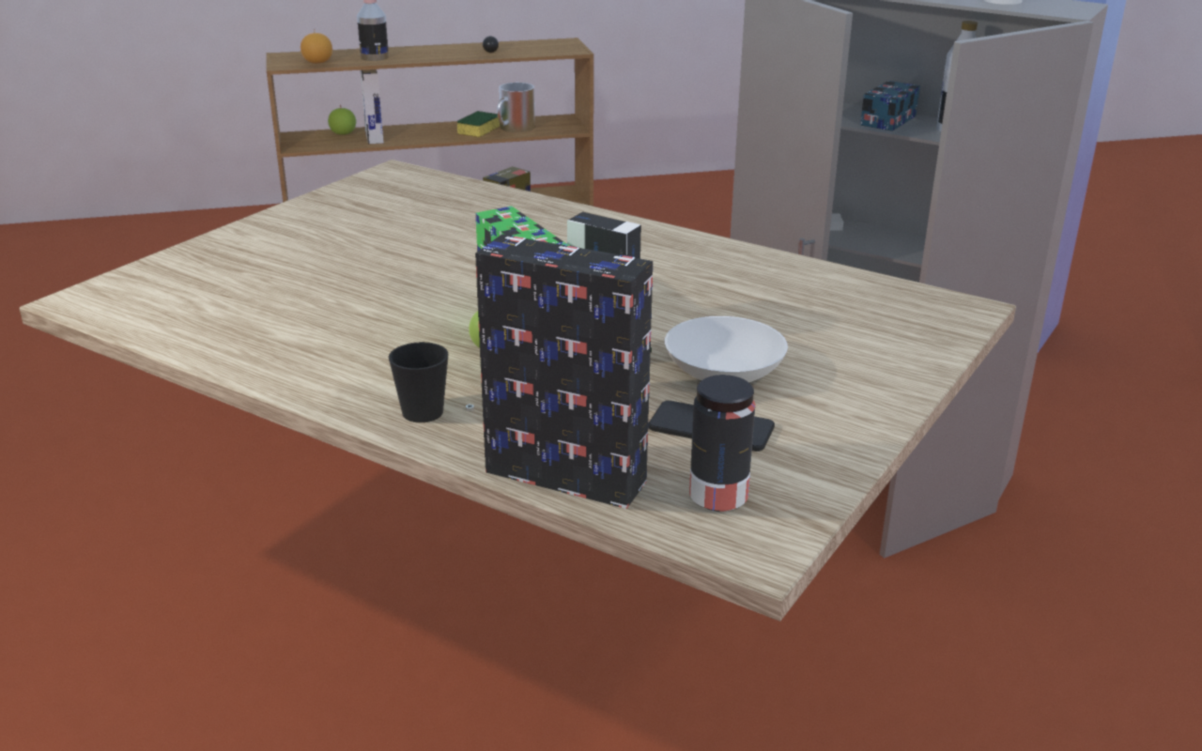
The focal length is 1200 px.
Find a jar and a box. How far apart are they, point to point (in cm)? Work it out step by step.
Jar: at (721, 442), depth ≈ 130.2 cm
Box: at (565, 366), depth ≈ 130.1 cm
Gap in the image plane ≈ 18.8 cm
Depth gap = 130.2 - 130.1 = 0.1 cm
Total distance = √(gap in the image plane² + depth gap²) = √(18.8² + 0.1²) = 18.8 cm
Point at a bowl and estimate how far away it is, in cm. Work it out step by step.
Location: (725, 347)
Opposite edges: (665, 346), (786, 351)
Size in pixels = √((786 - 665)² + (351 - 346)²) = 121 px
Physical size ≈ 16.4 cm
Distance = focal length · physical size / size in pixels = 1200 · 16.4 / 121 = 162.6 cm
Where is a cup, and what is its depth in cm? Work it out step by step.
Location: (420, 383)
Opposite edges: (418, 342), (418, 422)
Size in pixels = 422 - 342 = 80 px
Physical size ≈ 10.5 cm
Distance = focal length · physical size / size in pixels = 1200 · 10.5 / 80 = 157.5 cm
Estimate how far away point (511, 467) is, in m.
1.398
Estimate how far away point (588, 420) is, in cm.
132.1
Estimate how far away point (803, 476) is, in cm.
141.7
